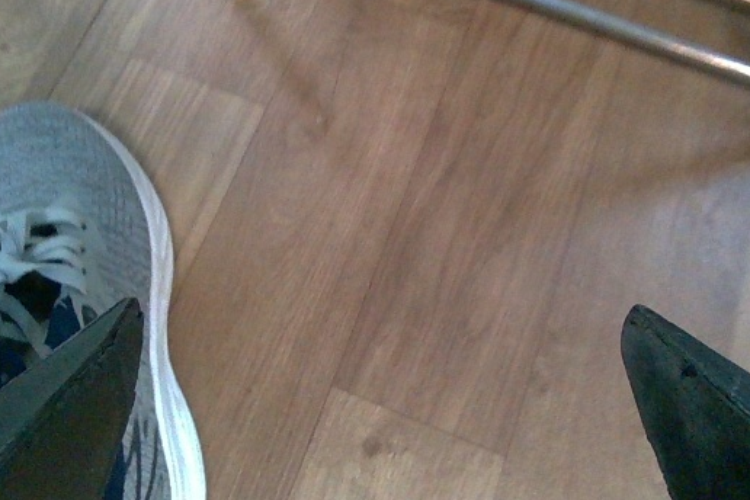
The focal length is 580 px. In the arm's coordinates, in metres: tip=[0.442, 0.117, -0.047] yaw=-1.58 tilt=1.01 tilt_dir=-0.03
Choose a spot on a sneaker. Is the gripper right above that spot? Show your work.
Sneaker: at (71, 220)
Going straight down, the gripper lands at: (332, 443)
Gap right in the image ≈ -0.144 m
Gap up in the image ≈ 0.101 m
Image right, in the arm's axes = (cos(yaw), sin(yaw)) = (cos(-1.58), sin(-1.58)) = (-0.009, -1.000)
Image up, in the arm's axes = (-sin(yaw), cos(yaw)) = (1.000, -0.009)
Move = gap right * image right + gap up * image up = -0.144 * (-0.009, -1.000) + 0.101 * (1.000, -0.009) = (0.102, 0.143) m
Target = tip + move = (0.442, 0.117) + (0.102, 0.143) = (0.544, 0.260) m
Length of the move = sqrt(0.102^2 + 0.143^2) = 0.176 m
Lined up (within 0.02 m)? 0.176 >= 0.02, so no
